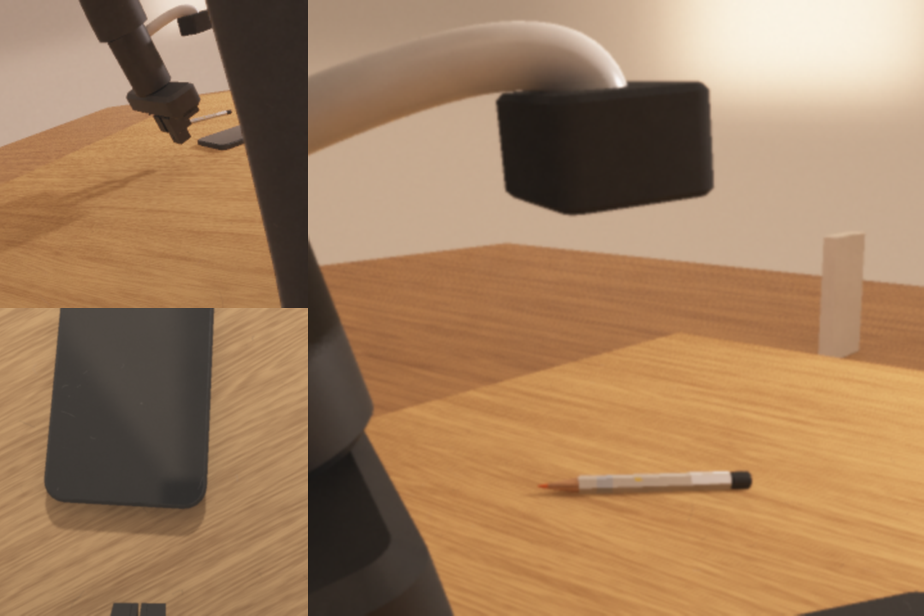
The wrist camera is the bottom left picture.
Report the depth value at the phone at (131, 407). (in centimetres) Roughly is fine.
=> 15 centimeters.
Depth to the spot at pixel (237, 444), please. (in centimetres) Roughly is fine.
=> 15 centimeters.
Quick one: depth of the spot at pixel (33, 536)? (in centimetres) Roughly is fine.
=> 16 centimeters.
